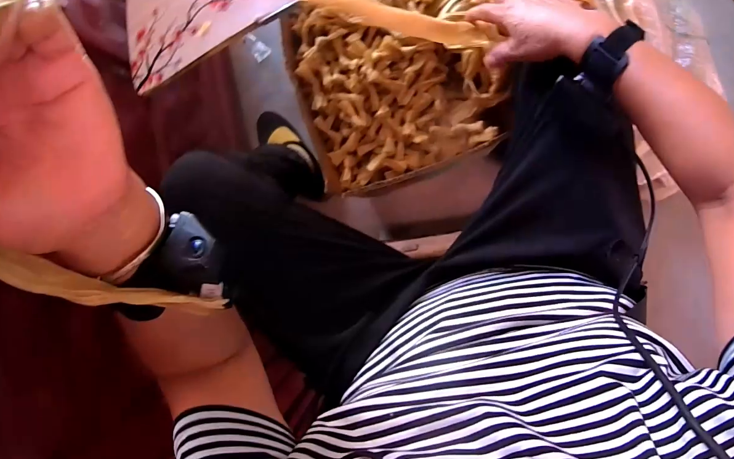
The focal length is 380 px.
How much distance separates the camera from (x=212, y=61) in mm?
776

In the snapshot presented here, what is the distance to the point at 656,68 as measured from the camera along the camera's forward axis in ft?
0.687

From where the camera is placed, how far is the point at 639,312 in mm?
320

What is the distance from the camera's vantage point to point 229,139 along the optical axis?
2.683ft

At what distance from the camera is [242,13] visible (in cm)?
33.5

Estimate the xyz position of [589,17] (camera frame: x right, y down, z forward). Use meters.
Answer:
(0.192, -0.184, 0.251)

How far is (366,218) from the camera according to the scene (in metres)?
0.810

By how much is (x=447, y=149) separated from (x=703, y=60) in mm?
505

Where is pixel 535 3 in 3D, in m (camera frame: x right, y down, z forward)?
(0.155, -0.215, 0.288)

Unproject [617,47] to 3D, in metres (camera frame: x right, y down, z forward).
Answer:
(0.197, -0.143, 0.227)

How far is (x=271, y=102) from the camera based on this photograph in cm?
87.6

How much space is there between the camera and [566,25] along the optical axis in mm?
260

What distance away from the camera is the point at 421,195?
2.643ft
